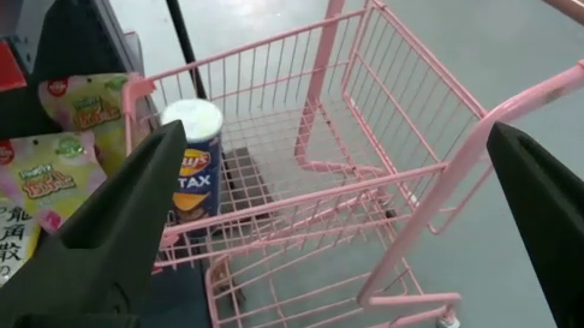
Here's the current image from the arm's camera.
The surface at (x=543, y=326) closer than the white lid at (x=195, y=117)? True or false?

false

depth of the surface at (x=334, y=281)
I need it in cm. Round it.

It's roughly 117 cm from the lens.

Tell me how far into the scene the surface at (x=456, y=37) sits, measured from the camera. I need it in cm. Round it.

I'd say 195 cm.

